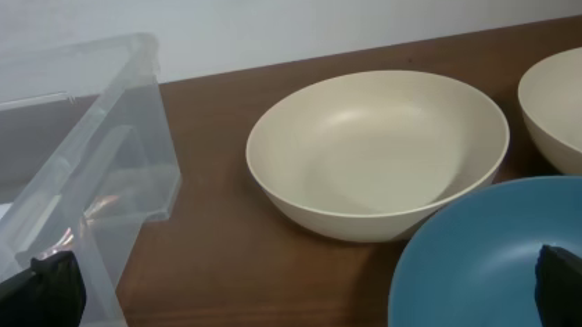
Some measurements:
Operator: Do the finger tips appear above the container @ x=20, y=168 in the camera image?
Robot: No.
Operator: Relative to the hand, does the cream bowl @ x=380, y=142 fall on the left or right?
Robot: Right.
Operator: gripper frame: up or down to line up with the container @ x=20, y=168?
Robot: Down.
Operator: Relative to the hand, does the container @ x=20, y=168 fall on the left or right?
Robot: Left.
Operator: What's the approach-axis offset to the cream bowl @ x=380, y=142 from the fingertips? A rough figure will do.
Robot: Approx. 30 centimeters.
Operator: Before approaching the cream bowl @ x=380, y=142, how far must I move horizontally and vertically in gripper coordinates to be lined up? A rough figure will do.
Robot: Right by 7 centimeters / down by 13 centimeters.
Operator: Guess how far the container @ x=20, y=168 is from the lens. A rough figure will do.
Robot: Approx. 44 centimeters.
